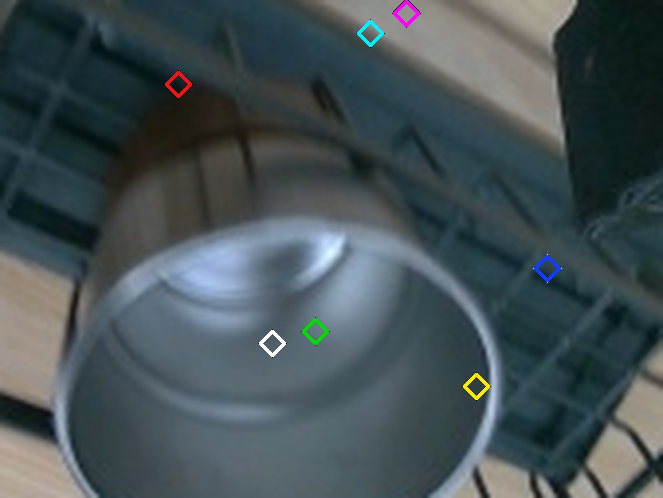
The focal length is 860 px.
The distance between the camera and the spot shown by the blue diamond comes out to 27.6 cm.
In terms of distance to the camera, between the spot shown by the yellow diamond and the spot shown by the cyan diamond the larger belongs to the spot shown by the cyan diamond.
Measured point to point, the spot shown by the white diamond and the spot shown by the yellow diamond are 6.1 cm apart.
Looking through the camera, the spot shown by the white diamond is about 21.2 cm away.
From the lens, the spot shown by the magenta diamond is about 25.2 cm away.
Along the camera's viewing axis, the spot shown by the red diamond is 22.1 cm out.
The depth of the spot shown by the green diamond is 21.3 cm.
